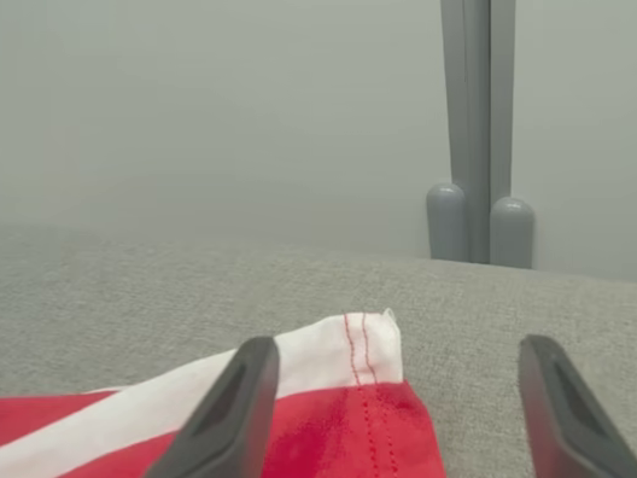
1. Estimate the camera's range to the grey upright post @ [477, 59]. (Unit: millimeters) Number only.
490
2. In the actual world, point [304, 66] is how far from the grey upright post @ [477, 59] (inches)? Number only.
6
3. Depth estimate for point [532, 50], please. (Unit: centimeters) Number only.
45
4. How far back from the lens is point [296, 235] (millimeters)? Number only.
672
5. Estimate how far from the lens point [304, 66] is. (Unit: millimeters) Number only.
558
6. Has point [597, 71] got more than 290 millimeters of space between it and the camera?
Yes.
